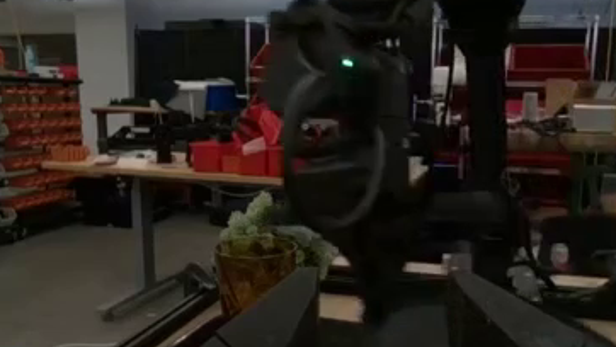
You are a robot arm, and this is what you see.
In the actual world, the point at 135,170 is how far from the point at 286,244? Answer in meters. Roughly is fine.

About 2.2 m, straight-line.

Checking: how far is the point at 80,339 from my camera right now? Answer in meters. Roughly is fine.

2.7 m from the camera.

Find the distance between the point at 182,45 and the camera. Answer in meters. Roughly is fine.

Approximately 5.1 m.

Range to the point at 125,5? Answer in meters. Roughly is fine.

It's about 5.4 m away.

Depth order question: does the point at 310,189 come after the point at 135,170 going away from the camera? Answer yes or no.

No

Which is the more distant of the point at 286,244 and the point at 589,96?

The point at 589,96 is further.

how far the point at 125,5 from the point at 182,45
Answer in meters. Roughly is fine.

Close to 0.8 m.

